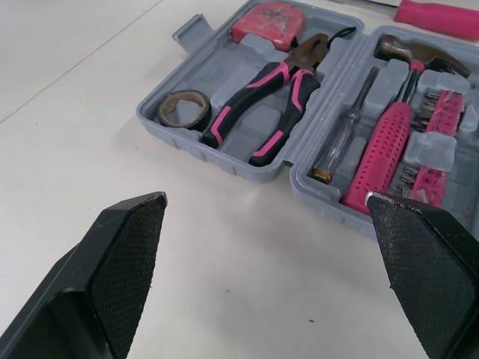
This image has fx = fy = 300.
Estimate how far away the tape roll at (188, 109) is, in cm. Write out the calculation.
Real span ≈ 4.3 cm
Endpoints: (158, 105), (210, 112)
Apparent span = √((210 - 158)² + (112 - 105)²) = 52 px
Distance = focal length × real span / apparent span = 300 × 4.3 / 52 = 24.8 cm
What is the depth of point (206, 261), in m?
0.18
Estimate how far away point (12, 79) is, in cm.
28.4
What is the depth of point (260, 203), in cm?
19.9
